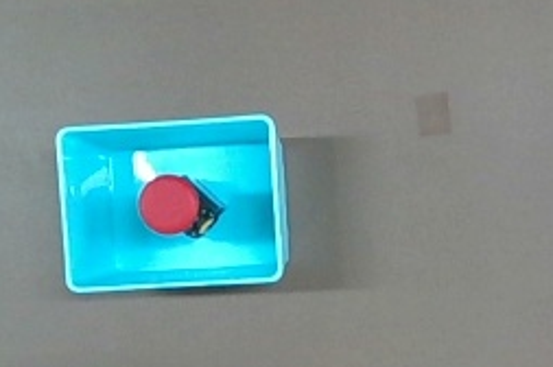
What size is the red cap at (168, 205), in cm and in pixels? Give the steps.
Real size ≈ 3.8 cm
Edges: (140, 205), (199, 205)
Apparent size = 199 − 140 = 59 px
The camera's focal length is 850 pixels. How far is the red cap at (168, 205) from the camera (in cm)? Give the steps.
Distance from the camera = focal length × real size ÷ apparent size = 850 × 3.8 ÷ 59 = 54.7 cm
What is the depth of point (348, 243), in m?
0.616
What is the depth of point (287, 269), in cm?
61.9
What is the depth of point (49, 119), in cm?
62.0
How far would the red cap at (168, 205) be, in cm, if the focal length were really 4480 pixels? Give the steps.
Distance from the camera = focal length × real size ÷ apparent size = 4480 × 3.8 ÷ 59 = 288.5 cm
